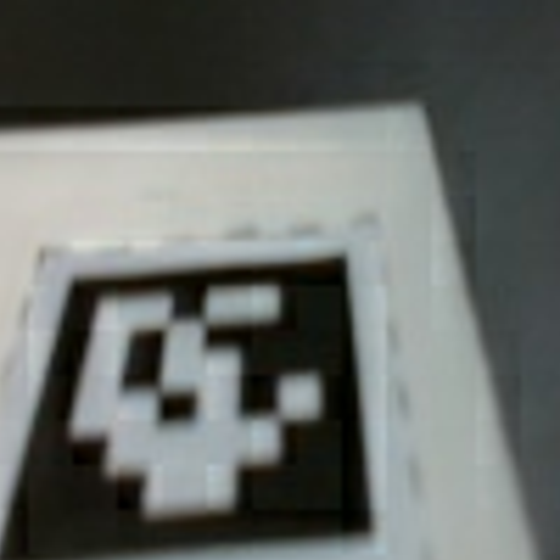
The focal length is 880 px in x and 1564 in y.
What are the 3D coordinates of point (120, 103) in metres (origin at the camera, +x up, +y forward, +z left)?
(0.015, 0.138, 0.025)

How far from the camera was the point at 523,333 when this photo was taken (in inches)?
5.80

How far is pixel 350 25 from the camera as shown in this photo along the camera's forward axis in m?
0.14

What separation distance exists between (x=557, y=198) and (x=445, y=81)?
0.072 ft

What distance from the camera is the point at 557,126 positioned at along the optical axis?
0.14 m

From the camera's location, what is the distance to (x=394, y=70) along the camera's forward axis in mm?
136

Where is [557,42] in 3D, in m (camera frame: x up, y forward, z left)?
(0.021, 0.135, -0.043)

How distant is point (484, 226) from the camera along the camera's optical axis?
0.14 meters

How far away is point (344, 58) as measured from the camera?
0.14 meters

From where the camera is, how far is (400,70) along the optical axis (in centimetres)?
13.6

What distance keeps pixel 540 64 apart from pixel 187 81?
2.15 inches

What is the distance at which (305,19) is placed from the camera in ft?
0.44

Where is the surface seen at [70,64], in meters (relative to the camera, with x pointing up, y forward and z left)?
(0.019, 0.136, 0.032)

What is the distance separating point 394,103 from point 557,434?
0.148 ft

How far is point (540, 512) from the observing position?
0.510 feet

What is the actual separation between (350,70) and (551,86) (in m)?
0.03

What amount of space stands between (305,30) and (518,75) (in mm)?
33

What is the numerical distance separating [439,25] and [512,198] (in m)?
0.02
